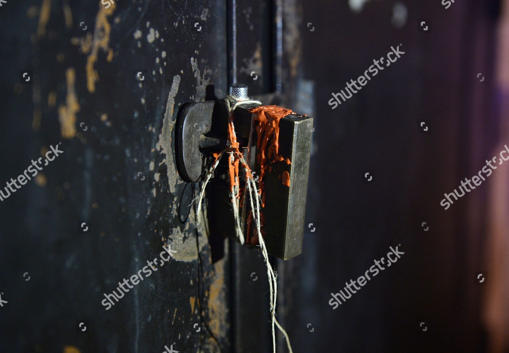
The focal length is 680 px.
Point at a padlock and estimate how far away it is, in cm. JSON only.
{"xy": [263, 162], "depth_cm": 34.5}
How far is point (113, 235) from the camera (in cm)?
32.1
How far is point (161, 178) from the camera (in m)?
0.35
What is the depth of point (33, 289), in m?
0.29
